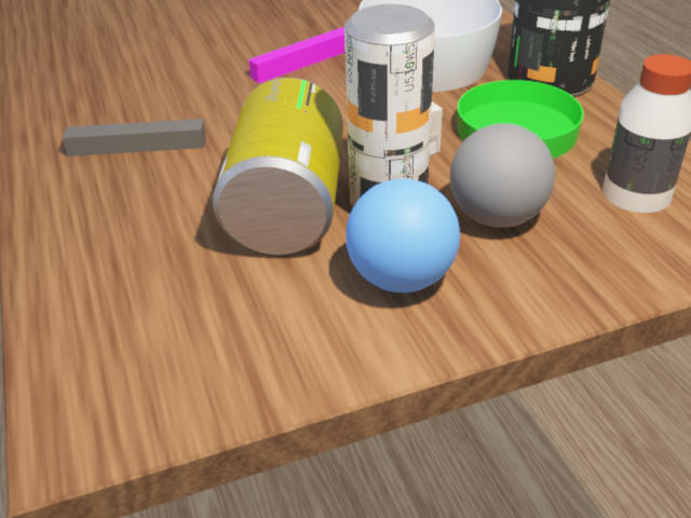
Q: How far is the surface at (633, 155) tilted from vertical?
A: 0 degrees
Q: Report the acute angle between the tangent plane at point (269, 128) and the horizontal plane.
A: 5 degrees
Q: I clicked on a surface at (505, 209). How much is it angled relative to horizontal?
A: 84 degrees
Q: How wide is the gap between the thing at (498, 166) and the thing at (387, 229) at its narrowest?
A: 24 mm
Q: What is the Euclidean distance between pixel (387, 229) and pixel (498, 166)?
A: 92 mm
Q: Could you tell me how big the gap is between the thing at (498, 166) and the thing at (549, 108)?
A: 39 mm
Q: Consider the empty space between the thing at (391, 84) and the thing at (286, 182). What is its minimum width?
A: 6 mm
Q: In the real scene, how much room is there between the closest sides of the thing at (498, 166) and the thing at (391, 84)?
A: 14 mm
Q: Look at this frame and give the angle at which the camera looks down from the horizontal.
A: 39 degrees
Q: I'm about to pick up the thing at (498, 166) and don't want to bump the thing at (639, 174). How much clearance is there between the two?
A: 47 mm
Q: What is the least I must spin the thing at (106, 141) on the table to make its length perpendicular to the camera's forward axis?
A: 4 degrees
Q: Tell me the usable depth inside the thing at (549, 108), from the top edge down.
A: 17 mm
